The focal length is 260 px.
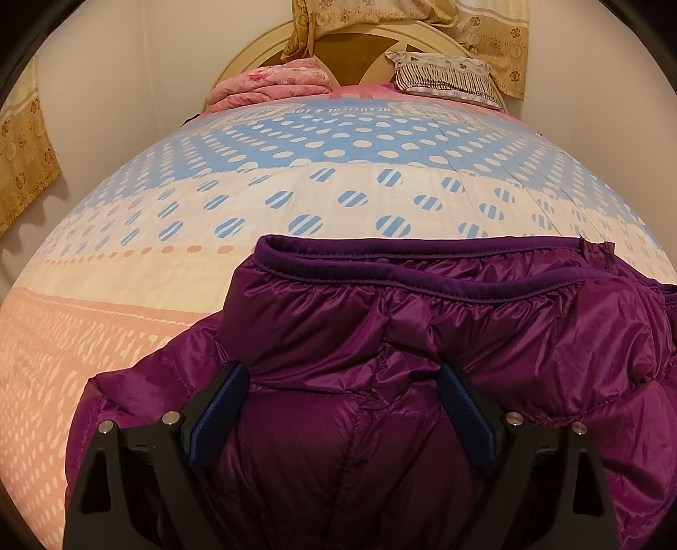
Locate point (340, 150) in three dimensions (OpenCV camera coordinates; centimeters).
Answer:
(0.0, -19.9, 33.3)

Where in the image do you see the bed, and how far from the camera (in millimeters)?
[177,237], 213 millimeters

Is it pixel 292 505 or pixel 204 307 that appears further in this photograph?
pixel 204 307

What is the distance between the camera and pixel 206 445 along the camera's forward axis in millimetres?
61

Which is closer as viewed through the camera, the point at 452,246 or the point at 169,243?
the point at 452,246

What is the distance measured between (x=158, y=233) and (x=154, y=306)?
108mm

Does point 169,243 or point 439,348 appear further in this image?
point 169,243

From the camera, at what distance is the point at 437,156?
1.086 feet

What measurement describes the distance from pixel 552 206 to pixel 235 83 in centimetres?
120.7

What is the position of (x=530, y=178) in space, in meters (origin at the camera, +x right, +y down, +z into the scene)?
(0.312, -0.184, 0.312)

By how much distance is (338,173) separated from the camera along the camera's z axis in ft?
0.920

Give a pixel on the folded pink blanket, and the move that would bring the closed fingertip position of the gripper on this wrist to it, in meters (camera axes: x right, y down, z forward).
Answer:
(271, 90), offset (-0.288, -0.876, 0.696)

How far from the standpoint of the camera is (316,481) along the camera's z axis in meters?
0.074

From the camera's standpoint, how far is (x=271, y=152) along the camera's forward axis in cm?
34.5

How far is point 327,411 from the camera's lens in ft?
0.296

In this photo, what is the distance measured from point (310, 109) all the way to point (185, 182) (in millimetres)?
473

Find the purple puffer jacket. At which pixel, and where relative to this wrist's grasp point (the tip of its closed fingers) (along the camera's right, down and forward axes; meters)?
[423,330], offset (0.033, -0.019, -0.033)

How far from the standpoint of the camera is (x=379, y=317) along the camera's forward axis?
0.327ft

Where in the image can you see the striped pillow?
(444, 76)

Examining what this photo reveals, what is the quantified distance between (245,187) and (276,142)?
0.576ft

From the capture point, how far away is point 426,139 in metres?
0.387
